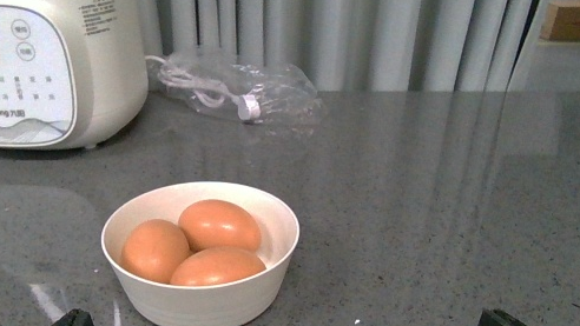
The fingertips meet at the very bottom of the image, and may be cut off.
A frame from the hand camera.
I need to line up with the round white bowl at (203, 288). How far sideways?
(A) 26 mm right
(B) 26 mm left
(B)
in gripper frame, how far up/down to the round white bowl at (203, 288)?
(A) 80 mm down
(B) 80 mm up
(A)
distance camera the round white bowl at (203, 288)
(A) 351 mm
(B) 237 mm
(B)
